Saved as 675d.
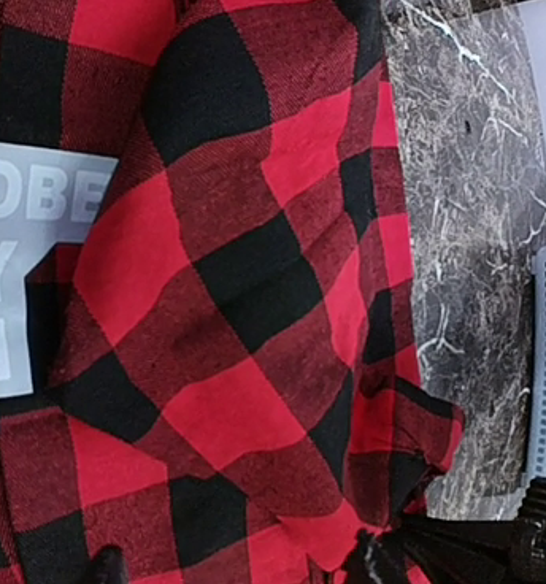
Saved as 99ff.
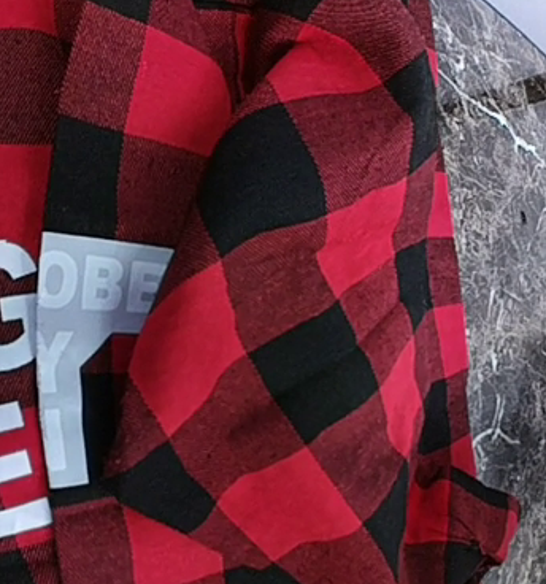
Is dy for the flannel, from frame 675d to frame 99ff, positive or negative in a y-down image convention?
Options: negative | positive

positive

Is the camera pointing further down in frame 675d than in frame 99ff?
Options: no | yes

yes

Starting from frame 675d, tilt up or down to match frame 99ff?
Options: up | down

up

